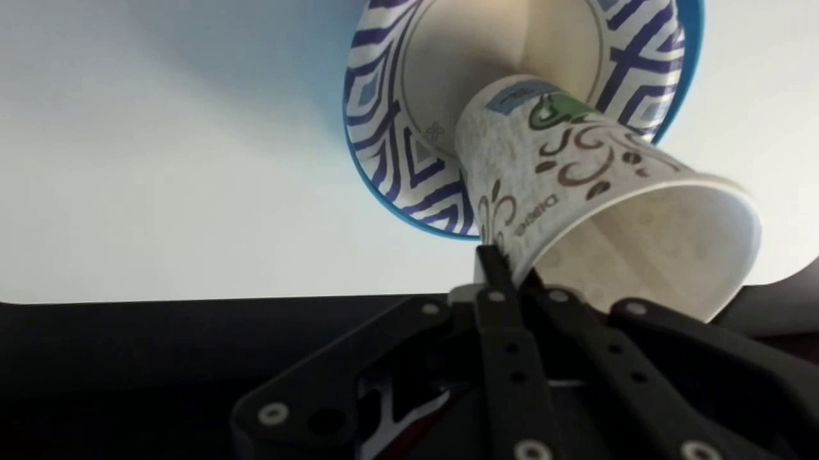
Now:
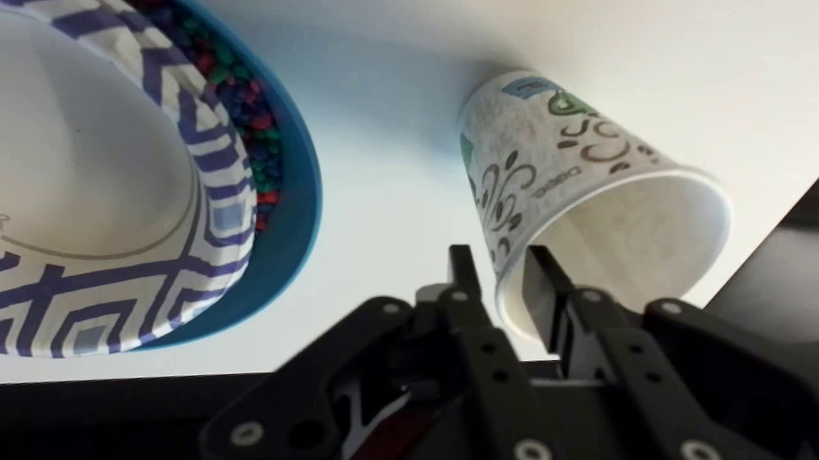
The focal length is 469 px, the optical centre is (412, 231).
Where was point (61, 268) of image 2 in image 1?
hidden
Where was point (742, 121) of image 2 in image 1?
out of view
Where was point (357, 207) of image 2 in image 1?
hidden
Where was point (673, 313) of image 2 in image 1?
on the gripper
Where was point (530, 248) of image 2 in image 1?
moved
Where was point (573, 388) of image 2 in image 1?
on the gripper
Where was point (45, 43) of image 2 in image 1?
out of view
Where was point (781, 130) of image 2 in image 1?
out of view
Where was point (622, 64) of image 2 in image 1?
out of view
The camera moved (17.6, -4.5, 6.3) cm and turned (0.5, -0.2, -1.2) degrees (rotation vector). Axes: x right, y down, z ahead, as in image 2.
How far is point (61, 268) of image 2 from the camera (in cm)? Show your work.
Match in image 1: hidden, so can't triangulate
Estimated depth ≈ 19.3 cm
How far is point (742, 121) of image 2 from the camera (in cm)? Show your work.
Match in image 1: out of view, so can't triangulate
Estimated depth ≈ 28.3 cm
